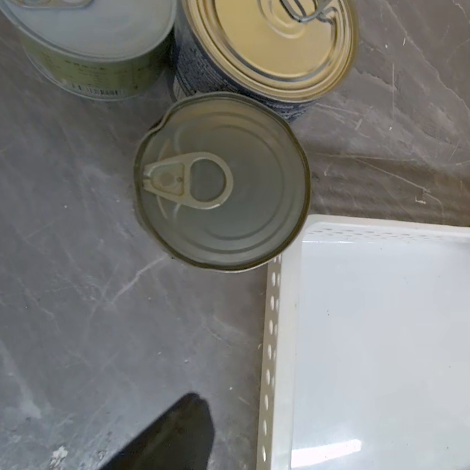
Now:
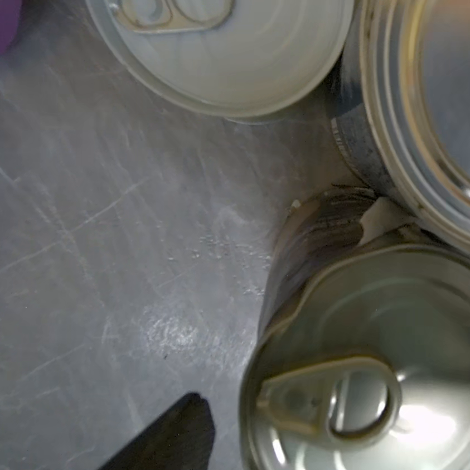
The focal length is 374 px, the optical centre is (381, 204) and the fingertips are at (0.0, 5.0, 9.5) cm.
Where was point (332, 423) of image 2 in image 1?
[193, 193]
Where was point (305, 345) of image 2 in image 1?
[170, 147]
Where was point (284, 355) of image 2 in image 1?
[158, 152]
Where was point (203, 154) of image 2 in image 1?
[65, 124]
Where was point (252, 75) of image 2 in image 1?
[112, 37]
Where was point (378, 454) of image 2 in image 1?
[225, 212]
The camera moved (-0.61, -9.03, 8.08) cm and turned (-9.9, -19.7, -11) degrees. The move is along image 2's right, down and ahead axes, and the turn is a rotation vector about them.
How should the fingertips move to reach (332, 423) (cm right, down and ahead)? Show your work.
Same point in image 1: (193, 193)
Lens distortion: small
Without the rotation = (193, 193) rotated by (9.9, 19.7, 11) degrees = (343, 110)
Shift in y = 110 - 423 = -313 px
Pixels from centre = 110 - 204 = -94 px
Depth = (focal length * move down - pixels from centre * move ahead) / shift = (374 * (-9.03) - (-94) * 8.08) / (-313) = (-3377.22 - (-759.52)) / (-313) = -2617.7 / (-313) = 8.4 cm
Right of the camera ~ -1.1 cm
Down from the camera ~ 4.6 cm
Offset = (right, down, depth) - fingertips = (-1.1, 4.6, 8.4) - (0.0, 5.0, 9.5) = (-1.1, -0.4, -1.1) cm
Between the fingers? yes
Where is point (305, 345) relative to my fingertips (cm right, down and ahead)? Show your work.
Same point in image 1: (170, 147)
Lens distortion: small
Without the rotation = (170, 147) rotated by (9.9, 19.7, 11) degrees = (330, 64)
Shift in y = 64 - 345 = -281 px
Pixels from centre = 64 - 204 = -140 px
Depth = (focal length * move down - pixels from centre * move ahead) / shift = (374 * (-9.03) - (-140) * 8.08) / (-281) = (-3377.22 - (-1131.2)) / (-281) = -2246.02 / (-281) = 8.0 cm
Right of the camera ~ -1.6 cm
Down from the camera ~ 2.8 cm
Offset = (right, down, depth) - fingertips = (-1.6, 2.8, 8.0) - (0.0, 5.0, 9.5) = (-1.6, -2.2, -1.5) cm
Between the fingers? no
